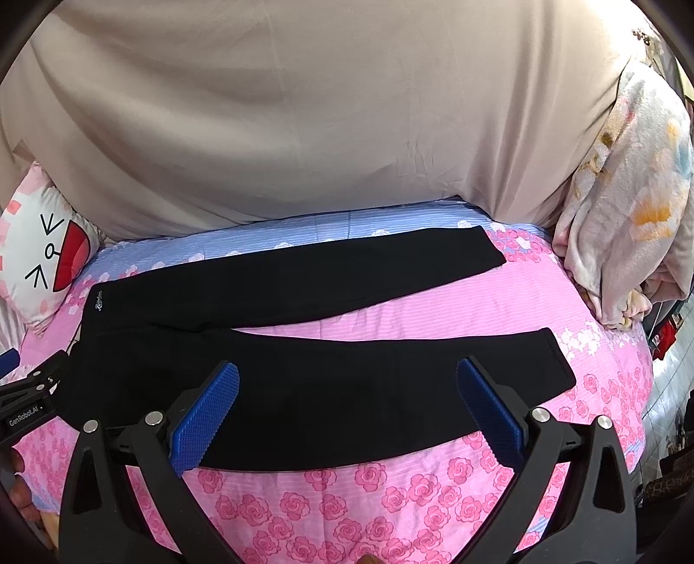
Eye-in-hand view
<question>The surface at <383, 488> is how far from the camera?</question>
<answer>220mm</answer>
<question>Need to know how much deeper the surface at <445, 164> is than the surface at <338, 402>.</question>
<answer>126mm</answer>
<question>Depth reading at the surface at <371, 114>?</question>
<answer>321mm</answer>
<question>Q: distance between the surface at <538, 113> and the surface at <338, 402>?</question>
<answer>560mm</answer>
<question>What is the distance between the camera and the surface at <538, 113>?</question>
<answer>305mm</answer>
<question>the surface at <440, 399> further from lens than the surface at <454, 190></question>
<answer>nope</answer>
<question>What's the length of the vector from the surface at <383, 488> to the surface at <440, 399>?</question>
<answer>127mm</answer>
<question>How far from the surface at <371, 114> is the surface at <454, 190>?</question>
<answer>251mm</answer>
